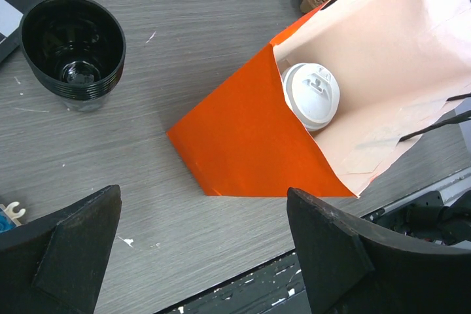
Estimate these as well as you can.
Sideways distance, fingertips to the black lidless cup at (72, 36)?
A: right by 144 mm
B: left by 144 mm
B: left by 144 mm
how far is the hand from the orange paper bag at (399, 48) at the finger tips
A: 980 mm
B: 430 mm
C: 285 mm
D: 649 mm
C: 285 mm
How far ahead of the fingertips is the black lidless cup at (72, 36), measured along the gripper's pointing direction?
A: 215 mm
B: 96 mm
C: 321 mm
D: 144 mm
A: 215 mm
